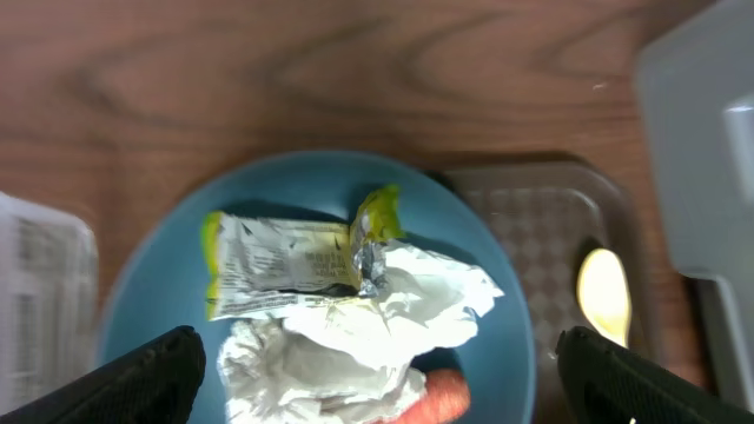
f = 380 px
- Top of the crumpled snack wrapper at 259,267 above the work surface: 2.1 in
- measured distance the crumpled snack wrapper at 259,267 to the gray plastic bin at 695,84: 11.4 in
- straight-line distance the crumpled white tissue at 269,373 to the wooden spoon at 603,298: 8.0 in
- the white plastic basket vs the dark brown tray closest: The white plastic basket
